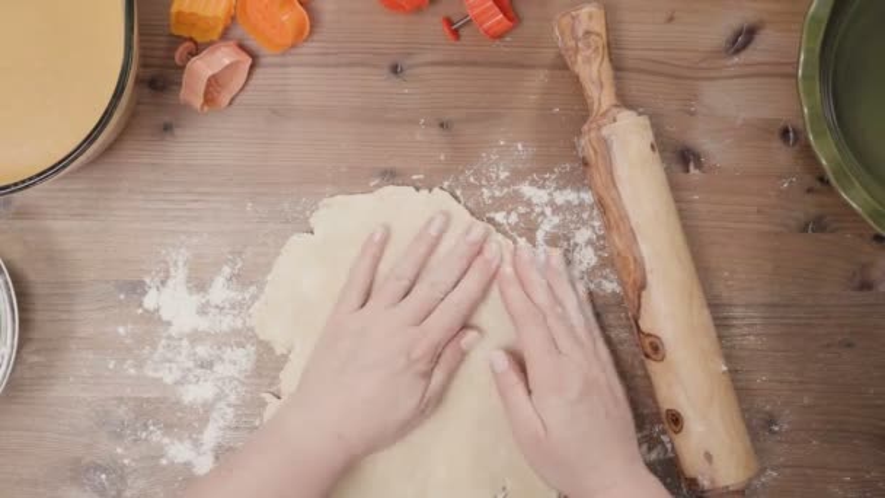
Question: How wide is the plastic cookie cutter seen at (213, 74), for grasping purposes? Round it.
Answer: ~5 cm

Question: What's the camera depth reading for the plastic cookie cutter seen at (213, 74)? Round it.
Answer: ~78 cm

